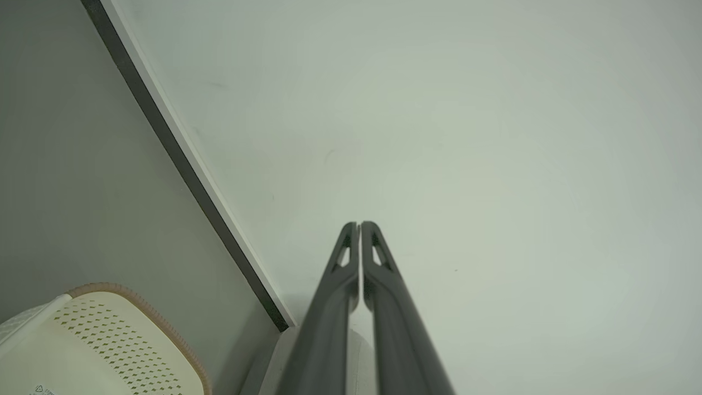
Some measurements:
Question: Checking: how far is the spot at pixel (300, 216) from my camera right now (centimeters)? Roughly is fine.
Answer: ~70 cm.

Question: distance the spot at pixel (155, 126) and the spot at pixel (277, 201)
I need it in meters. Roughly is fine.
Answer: ~0.32 m.

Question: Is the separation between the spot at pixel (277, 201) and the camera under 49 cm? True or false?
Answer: False.

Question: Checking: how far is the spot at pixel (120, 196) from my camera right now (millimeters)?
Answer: ~513 mm.

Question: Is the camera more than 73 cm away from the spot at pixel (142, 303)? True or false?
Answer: False.

